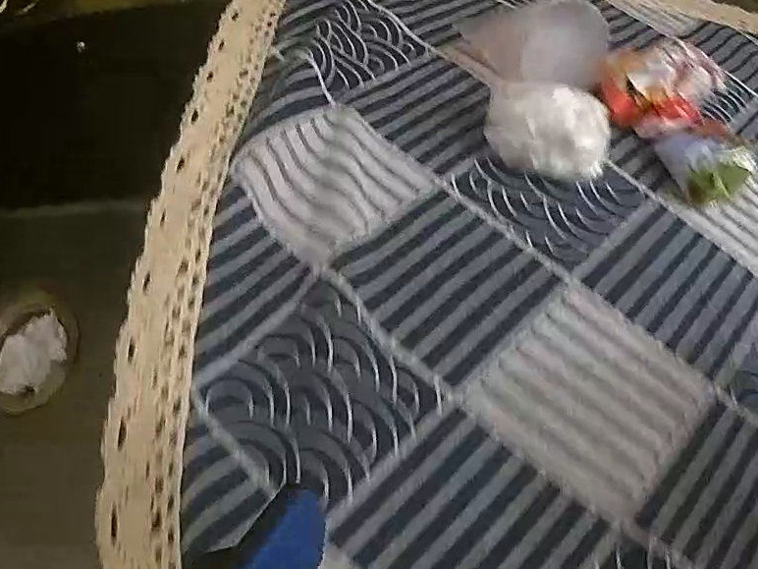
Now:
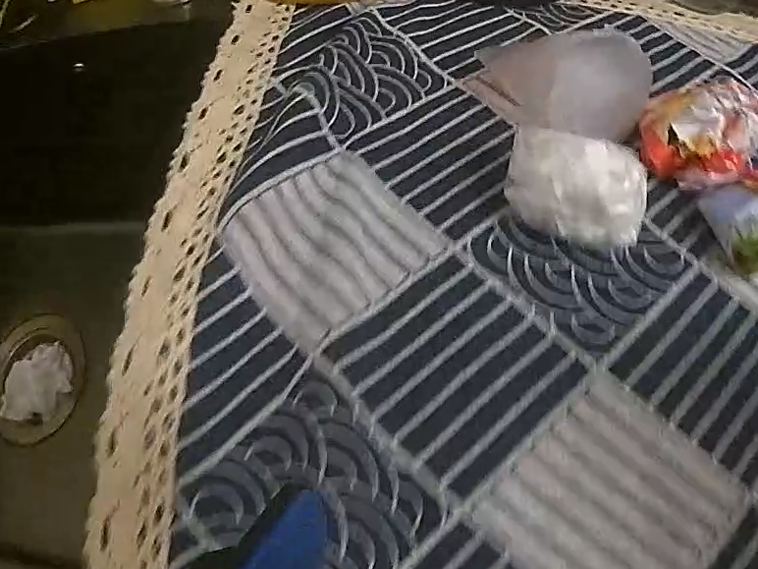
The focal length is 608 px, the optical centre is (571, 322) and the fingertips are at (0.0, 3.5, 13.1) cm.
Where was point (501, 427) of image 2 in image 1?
[488, 328]
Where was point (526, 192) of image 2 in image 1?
[503, 130]
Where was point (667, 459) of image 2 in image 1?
[636, 356]
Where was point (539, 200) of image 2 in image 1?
[515, 137]
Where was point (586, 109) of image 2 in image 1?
[554, 64]
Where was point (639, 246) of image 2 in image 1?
[603, 181]
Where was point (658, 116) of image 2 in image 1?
[616, 70]
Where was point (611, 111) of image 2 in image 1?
[575, 66]
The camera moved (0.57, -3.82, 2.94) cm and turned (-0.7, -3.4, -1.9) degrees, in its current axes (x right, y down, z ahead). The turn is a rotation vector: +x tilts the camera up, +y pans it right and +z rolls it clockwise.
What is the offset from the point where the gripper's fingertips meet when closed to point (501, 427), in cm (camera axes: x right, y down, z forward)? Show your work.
Match in image 1: (488, 328)
Lens distortion: small
With the camera's turn undone = (488, 328) rotated by (0.7, 3.4, 1.9) degrees = (524, 318)
Shift in y = 318 - 427 = -109 px
Pixels from centre = 318 - 322 = -4 px
Depth = (focal length × move down - pixels from centre × move ahead) / shift = (608 × (-3.82) - (-4) × 2.94) / (-109) = (-2322.56 - (-11.76)) / (-109) = -2310.8 / (-109) = 21.2 cm
Right of the camera = (x - centre x) × depth / focal length = (501 - 571) × 21.2 / 608 = -2.4 cm
Down from the camera = (y - centre y) × depth / focal length = (427 - 322) × 21.2 / 608 = 3.7 cm
Offset = (right, down, depth) - fingertips = (-2.4, 3.7, 21.2) - (0.0, 3.5, 13.1) = (-2.4, 0.2, 8.1) cm
Between the fingers? no
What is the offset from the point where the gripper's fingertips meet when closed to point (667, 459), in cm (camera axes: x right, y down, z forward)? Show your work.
Match in image 1: (636, 356)
Lens distortion: small
With the camera's turn undone = (636, 356) rotated by (0.7, 3.4, 1.9) degrees = (672, 352)
Shift in y = 352 - 459 = -107 px
Pixels from centre = 352 - 322 = 30 px
Depth = (focal length × move down - pixels from centre × move ahead) / shift = (608 × (-3.82) - 30 × 2.94) / (-107) = (-2322.56 - 88.2) / (-107) = -2410.76 / (-107) = 22.5 cm
Right of the camera ≈ 3.7 cm
Down from the camera ≈ 5.2 cm
Offset = (right, down, depth) - fingertips = (3.7, 5.2, 22.5) - (0.0, 3.5, 13.1) = (3.7, 1.7, 9.4) cm
Between the fingers? no
